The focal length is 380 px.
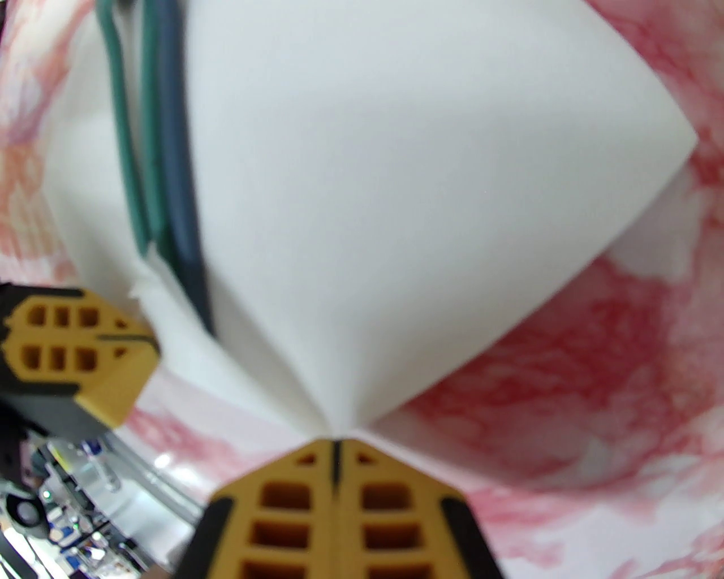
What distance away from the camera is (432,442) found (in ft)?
0.302

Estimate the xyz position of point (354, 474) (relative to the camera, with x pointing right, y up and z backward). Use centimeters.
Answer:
(0.3, -4.1, -6.9)

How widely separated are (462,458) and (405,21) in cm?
10.7

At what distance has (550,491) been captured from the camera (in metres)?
0.079

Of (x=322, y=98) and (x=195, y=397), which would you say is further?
(x=195, y=397)

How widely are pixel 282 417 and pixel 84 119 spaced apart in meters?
0.150

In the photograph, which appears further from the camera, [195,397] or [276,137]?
[195,397]

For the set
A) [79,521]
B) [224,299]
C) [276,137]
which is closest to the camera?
[276,137]

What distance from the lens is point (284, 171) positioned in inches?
3.43

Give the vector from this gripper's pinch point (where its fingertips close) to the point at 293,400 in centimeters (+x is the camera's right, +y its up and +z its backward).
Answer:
(-1.6, 1.0, -2.0)

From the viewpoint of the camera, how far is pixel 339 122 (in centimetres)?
7.7

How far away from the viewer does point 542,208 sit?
0.064 metres

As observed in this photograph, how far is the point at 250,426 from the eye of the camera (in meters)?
0.127

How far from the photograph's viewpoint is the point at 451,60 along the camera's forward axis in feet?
0.204

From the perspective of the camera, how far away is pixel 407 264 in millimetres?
80

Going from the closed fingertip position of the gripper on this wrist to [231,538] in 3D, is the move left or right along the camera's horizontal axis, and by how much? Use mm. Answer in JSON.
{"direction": "left", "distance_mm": 20}

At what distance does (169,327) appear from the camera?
0.126 metres

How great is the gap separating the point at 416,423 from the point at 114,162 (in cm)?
13.7

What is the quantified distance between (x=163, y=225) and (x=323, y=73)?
0.068 metres

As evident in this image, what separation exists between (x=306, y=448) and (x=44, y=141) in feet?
0.730

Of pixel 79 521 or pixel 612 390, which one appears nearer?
pixel 612 390

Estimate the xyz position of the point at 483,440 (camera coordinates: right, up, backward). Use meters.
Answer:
(0.037, -0.043, -0.084)

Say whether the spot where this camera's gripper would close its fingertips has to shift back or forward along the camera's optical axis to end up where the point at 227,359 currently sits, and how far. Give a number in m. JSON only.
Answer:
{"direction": "forward", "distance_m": 0.025}

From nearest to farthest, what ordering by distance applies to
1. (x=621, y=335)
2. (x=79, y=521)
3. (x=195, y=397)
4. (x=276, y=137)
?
(x=621, y=335) < (x=276, y=137) < (x=195, y=397) < (x=79, y=521)

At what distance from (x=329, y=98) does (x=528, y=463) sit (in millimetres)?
103

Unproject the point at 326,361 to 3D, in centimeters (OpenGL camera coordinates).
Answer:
(-0.4, -2.4, -10.0)

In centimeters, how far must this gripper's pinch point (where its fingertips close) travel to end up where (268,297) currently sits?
4.9
